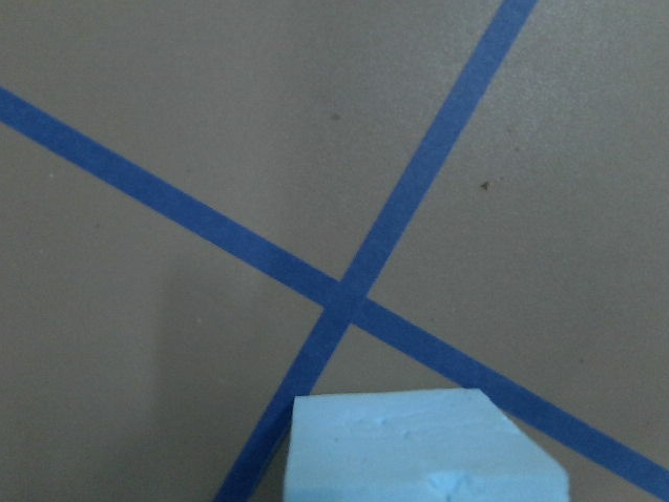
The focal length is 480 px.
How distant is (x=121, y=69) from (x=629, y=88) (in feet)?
0.55

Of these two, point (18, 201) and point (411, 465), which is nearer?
point (411, 465)

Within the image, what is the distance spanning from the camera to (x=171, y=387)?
0.525 feet

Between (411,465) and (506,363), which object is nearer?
(411,465)

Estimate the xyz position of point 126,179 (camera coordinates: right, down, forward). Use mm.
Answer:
(-68, -24, 158)

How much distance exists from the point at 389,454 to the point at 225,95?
11.9cm

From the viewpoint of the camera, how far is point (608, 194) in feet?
0.53

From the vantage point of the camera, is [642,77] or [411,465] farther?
[642,77]

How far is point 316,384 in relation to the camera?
6.33 inches

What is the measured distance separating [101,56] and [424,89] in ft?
0.35

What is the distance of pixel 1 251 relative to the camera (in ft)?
0.52

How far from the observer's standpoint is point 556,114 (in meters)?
0.16

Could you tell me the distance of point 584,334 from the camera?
0.530 ft

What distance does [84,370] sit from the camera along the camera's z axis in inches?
6.28

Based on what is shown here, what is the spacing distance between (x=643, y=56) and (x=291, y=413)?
0.546ft

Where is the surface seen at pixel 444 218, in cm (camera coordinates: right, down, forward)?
(3.6, -1.1, 16.0)

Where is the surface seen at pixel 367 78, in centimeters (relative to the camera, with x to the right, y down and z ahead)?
(1.1, -5.7, 15.9)

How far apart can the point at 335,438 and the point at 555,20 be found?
0.485 ft

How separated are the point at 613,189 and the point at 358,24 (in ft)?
0.33

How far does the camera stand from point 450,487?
102 mm

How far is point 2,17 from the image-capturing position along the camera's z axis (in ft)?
0.51
